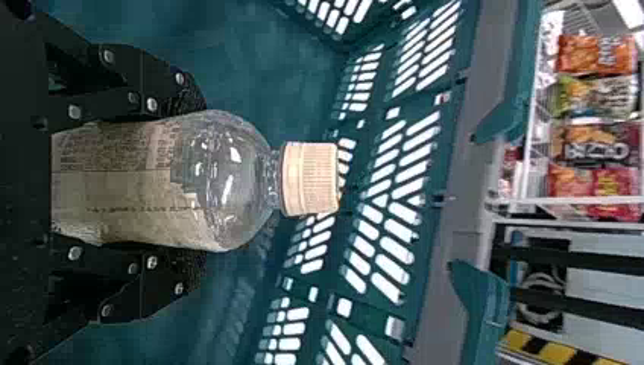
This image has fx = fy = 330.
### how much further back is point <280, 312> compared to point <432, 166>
Just about 4 inches.

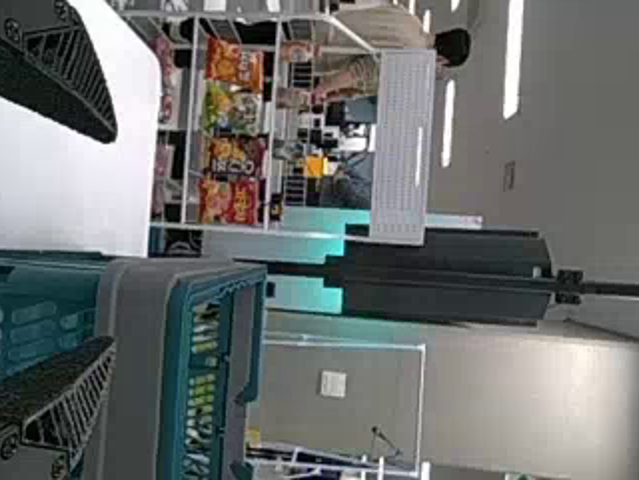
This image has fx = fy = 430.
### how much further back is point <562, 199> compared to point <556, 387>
Just about 39 inches.

